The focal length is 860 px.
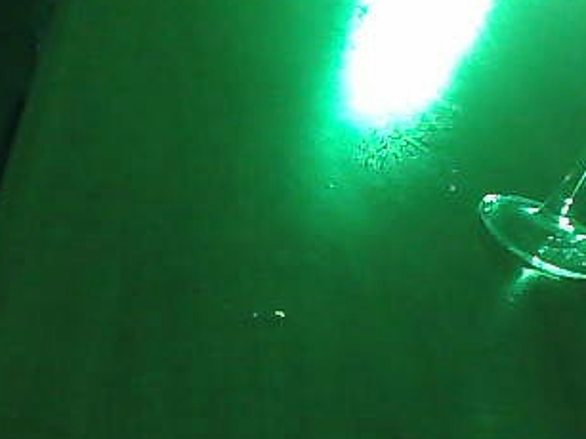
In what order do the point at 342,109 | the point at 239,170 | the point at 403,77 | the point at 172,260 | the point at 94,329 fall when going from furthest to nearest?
the point at 403,77
the point at 342,109
the point at 239,170
the point at 172,260
the point at 94,329

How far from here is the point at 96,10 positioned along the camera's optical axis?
1.721 feet

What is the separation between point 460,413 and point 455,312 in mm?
66

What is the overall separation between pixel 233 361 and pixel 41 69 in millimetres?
216

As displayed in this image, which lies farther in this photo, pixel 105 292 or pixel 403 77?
pixel 403 77

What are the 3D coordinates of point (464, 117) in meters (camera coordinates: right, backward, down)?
(0.113, -0.579, -0.067)

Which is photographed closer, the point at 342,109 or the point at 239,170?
the point at 239,170

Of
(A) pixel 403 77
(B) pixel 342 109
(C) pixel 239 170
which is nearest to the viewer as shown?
(C) pixel 239 170

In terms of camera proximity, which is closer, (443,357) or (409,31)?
(443,357)

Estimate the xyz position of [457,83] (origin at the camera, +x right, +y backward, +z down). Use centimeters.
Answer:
(11.6, -62.4, -9.6)

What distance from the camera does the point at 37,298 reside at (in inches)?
12.02

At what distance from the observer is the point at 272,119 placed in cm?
48.4

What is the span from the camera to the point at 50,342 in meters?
0.29

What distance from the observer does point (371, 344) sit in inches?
13.69

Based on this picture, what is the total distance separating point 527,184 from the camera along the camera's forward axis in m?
0.53

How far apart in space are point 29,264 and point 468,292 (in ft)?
0.65

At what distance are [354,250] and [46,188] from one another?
0.14 meters

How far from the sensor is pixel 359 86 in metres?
0.56

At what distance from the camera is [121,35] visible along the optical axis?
1.666ft

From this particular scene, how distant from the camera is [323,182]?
0.45m

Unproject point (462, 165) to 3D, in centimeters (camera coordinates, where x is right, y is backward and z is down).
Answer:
(10.0, -51.6, -3.2)

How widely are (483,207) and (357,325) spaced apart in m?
0.15

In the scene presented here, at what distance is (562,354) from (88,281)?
211 millimetres
